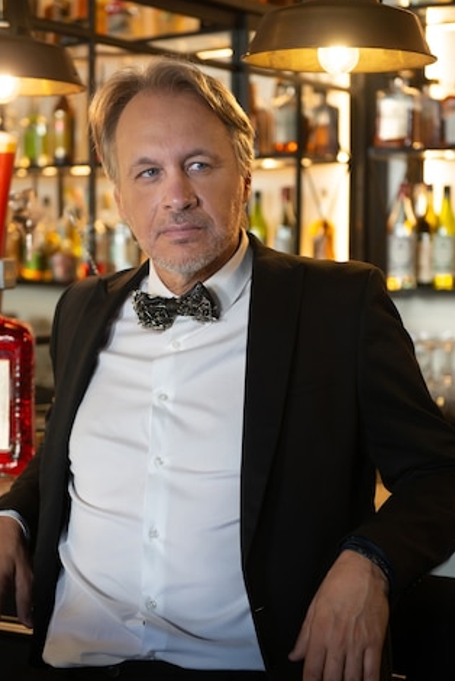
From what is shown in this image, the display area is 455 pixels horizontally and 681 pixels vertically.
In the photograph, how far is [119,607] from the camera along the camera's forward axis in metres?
1.72

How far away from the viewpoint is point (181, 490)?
170cm

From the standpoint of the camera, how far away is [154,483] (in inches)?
67.9

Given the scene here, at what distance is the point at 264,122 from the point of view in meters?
5.07

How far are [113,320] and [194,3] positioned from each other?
301 cm

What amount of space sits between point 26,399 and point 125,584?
60cm

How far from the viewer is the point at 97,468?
5.88ft

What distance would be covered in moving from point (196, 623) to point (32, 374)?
720 millimetres

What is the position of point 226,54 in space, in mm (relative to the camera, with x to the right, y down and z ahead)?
(-3, -1111, 4947)

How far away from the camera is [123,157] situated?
1919mm

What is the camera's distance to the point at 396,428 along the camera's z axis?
166 cm

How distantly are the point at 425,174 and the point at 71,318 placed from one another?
9.79 feet

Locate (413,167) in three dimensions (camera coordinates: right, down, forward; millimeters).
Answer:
(698, -649, 4758)

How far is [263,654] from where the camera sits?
5.16 feet

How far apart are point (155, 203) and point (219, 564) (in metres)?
0.55

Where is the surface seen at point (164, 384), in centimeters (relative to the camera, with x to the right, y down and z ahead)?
(-9, 6, 181)

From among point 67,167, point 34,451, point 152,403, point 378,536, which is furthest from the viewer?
point 67,167

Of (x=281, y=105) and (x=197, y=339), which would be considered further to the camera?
(x=281, y=105)

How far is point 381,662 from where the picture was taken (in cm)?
160

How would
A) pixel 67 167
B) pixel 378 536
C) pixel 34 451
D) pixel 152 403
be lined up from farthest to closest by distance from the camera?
pixel 67 167 → pixel 34 451 → pixel 152 403 → pixel 378 536

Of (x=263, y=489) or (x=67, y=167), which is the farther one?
(x=67, y=167)

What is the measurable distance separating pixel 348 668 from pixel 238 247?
0.73 meters

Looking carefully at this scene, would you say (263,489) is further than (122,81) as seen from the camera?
No
